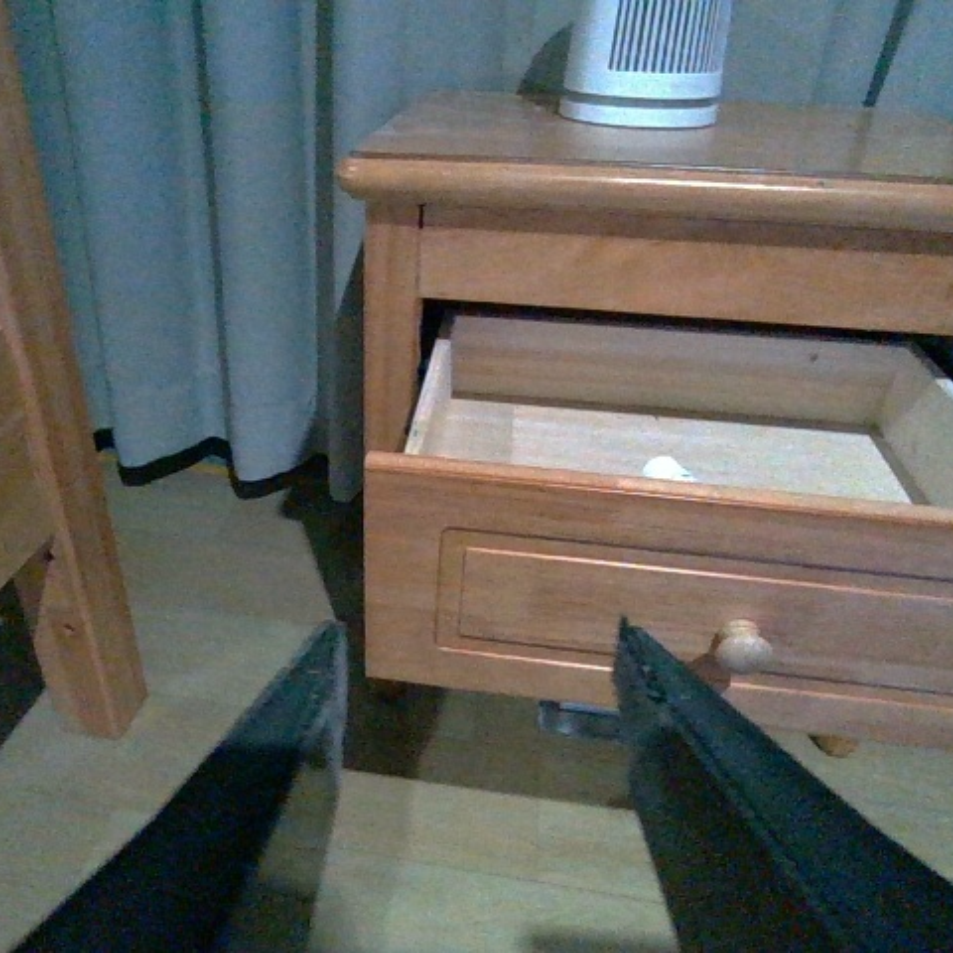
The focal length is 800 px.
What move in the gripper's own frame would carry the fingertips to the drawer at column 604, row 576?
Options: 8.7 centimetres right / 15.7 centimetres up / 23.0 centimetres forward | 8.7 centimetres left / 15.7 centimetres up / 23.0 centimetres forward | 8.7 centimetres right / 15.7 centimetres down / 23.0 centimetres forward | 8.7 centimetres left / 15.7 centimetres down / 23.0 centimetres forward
8.7 centimetres right / 15.7 centimetres down / 23.0 centimetres forward
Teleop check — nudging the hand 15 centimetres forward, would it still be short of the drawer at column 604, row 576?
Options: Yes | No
Yes
